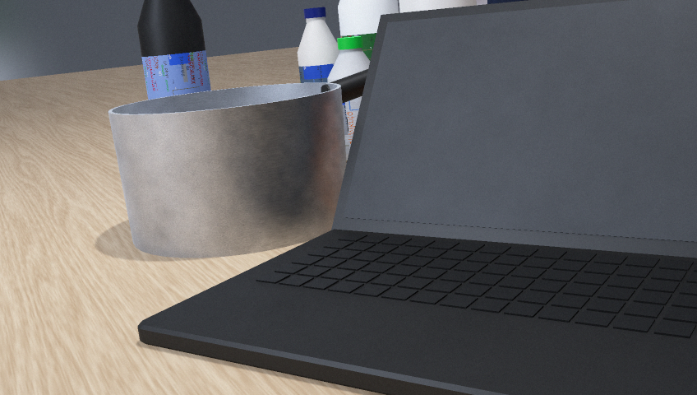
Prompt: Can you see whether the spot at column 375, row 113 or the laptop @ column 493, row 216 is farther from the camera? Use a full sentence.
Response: As for the spot at column 375, row 113 and the laptop @ column 493, row 216, the farther away is the spot at column 375, row 113.

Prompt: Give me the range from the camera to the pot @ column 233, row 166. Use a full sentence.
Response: From the viewpoint of this photo, the pot @ column 233, row 166 is 61 cm away.

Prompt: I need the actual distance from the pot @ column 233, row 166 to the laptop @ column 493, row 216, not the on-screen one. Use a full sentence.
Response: Between the pot @ column 233, row 166 and the laptop @ column 493, row 216, the distance is 20 cm.

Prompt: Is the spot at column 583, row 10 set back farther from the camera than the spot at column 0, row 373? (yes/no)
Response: yes

